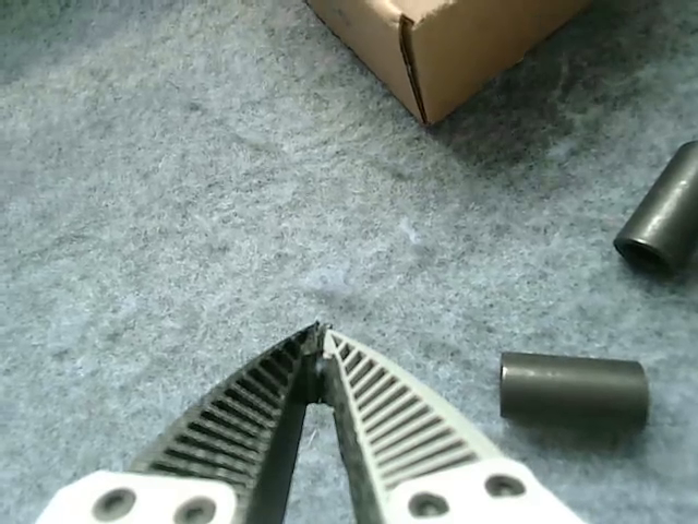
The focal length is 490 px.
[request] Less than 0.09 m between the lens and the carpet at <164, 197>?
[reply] No.
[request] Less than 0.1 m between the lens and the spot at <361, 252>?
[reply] No.
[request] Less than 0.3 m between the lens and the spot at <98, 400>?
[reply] Yes.
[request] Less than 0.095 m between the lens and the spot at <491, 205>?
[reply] No.
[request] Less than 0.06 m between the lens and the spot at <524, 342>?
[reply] No.
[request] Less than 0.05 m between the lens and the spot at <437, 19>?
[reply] No.
